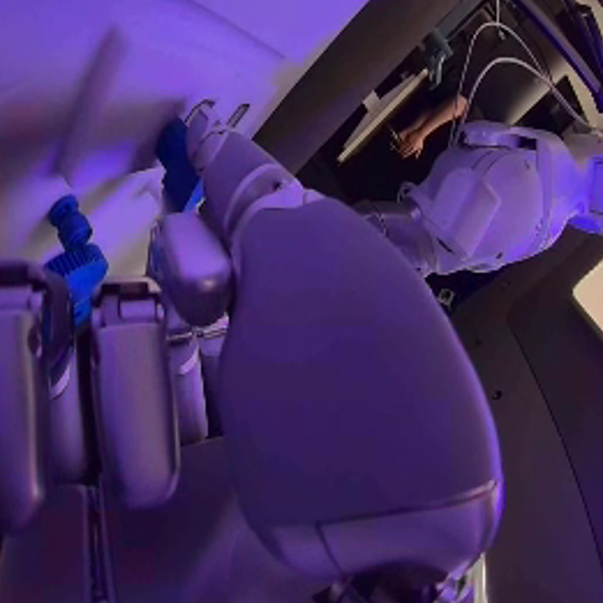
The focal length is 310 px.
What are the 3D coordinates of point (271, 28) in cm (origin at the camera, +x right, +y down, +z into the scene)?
(-1.0, -9.3, 11.1)

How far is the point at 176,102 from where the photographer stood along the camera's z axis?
0.103 meters

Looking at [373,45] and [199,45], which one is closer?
[199,45]

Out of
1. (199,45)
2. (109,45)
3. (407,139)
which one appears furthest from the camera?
(407,139)

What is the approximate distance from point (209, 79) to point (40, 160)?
0.070 meters

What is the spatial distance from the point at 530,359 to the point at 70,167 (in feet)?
7.887

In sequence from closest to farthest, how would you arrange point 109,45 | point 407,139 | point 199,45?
point 109,45 < point 199,45 < point 407,139

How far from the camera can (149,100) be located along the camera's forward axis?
0.088 meters

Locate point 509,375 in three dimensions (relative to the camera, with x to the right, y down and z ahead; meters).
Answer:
(1.418, 0.432, 1.886)

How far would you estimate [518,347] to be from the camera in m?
1.965

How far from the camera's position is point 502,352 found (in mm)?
2075

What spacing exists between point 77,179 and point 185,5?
6.1 cm

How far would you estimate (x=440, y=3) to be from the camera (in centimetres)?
33.3

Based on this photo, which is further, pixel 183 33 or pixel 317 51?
pixel 317 51

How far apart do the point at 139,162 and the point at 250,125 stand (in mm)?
97

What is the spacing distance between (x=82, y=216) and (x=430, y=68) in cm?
146.4

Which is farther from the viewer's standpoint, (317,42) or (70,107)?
(317,42)

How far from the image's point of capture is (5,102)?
0.154 feet

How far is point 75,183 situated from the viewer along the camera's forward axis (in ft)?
0.287

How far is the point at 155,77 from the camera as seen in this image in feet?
0.268

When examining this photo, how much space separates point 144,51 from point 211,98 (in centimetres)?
5.4

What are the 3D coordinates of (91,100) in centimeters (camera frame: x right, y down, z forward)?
(-6.2, -4.7, 7.0)

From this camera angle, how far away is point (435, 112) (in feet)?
4.887
